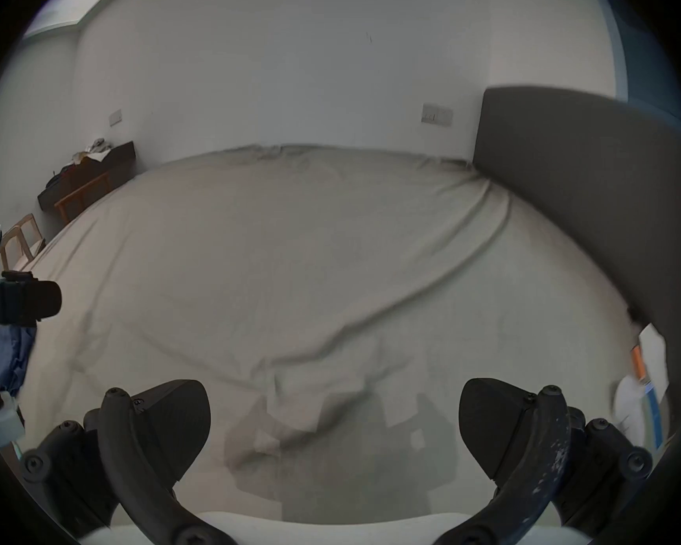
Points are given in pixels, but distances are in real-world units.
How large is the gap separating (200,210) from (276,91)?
974mm

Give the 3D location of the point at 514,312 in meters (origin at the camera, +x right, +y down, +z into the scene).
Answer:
(0.225, 0.052, 0.229)

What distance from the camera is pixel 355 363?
183 mm

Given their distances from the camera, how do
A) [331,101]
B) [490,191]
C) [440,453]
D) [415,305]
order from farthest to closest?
[331,101] → [490,191] → [415,305] → [440,453]

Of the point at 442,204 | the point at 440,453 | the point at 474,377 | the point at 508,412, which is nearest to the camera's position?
the point at 508,412

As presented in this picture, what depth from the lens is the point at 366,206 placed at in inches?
17.09

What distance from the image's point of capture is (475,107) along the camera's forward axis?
2.781 feet

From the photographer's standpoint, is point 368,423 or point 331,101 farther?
point 331,101

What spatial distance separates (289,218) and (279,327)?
231 mm

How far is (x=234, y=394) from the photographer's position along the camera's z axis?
0.151 metres

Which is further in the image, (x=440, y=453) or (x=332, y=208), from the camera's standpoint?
(x=332, y=208)

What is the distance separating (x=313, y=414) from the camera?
0.146 metres

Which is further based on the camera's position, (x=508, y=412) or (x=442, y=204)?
(x=442, y=204)

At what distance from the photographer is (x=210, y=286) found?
242 mm

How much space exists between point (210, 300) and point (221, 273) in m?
0.049

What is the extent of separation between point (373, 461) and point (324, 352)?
3.95 inches

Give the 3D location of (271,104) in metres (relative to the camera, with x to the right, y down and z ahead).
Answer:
(-0.374, -0.918, 0.951)

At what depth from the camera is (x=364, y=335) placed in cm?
20.5

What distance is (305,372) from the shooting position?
0.567ft

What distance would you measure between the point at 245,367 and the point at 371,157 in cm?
93.0

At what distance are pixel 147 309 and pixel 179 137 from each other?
1.498 m

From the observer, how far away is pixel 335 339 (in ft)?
0.656

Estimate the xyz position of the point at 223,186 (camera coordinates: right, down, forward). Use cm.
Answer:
(-32.6, -24.1, 53.7)
